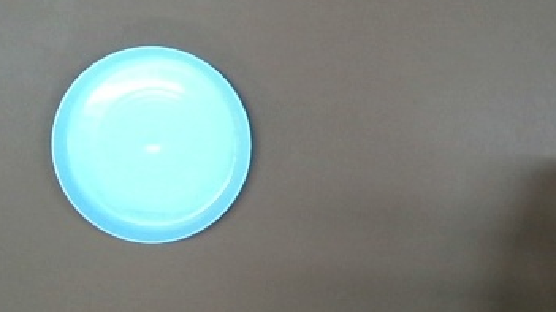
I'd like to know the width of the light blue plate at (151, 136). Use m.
That'd be about 0.185m.
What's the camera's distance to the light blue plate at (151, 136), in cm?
Approximately 58.6cm.
